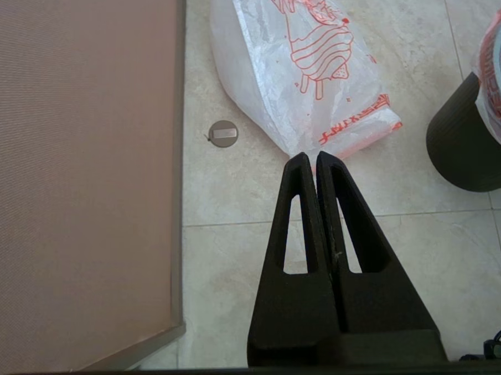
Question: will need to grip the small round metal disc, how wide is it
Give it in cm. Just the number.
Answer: 5.8

